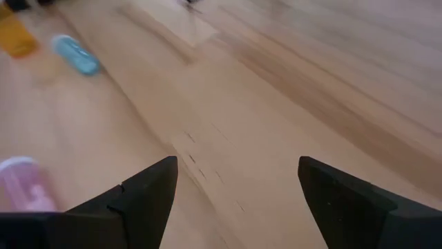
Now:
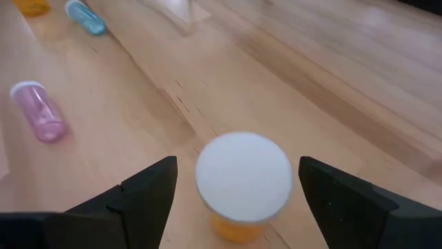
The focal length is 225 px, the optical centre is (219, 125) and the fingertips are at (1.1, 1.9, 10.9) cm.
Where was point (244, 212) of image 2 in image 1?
out of view
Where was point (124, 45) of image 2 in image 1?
[120, 84]
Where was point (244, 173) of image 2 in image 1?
out of view
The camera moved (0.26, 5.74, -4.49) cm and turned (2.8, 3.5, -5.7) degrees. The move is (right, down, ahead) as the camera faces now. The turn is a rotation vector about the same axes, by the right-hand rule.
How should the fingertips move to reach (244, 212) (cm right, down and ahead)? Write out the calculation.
Same point in image 1: out of view, so can't triangulate
Depth ≈ 9.3 cm
Right of the camera = (x − centre x) × depth ÷ focal length = (244 − 219) × 9.3 ÷ 225 = 1.0 cm
Down from the camera = (y − centre y) × depth ÷ focal length = (212 − 125) × 9.3 ÷ 225 = 3.6 cm
Offset = (right, down, depth) − fingertips = (1.0, 3.6, 9.3) − (1.1, 1.9, 10.9) = (-0.1, 1.7, -1.6) cm
Is that point where the fingertips would close? maybe
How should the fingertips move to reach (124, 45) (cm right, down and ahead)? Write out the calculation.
Same point in image 1: (120, 84)
Lens distortion: small
With the camera's turn undone = (120, 84) rotated by (-2.8, -3.5, 5.7) degrees = (108, 84)
Disparity in y = 84 − 45 = 39 px
Pixels from centre = 84 − 125 = -41 px
Depth = (focal length × move down − pixels from centre × move ahead) ÷ disparity = (225 × 5.74 − (-41) × (-4.49)) ÷ 39 = (1291.5 − 184.09) ÷ 39 = 1107.41 ÷ 39 = 28.4 cm
Right of the camera ≈ -12.1 cm
Down from the camera ≈ -10.3 cm
Offset = (right, down, depth) − fingertips = (-12.1, -10.3, 28.4) − (1.1, 1.9, 10.9) = (-13.2, -12.2, 17.5) cm
Is that point where the fingertips would close? no
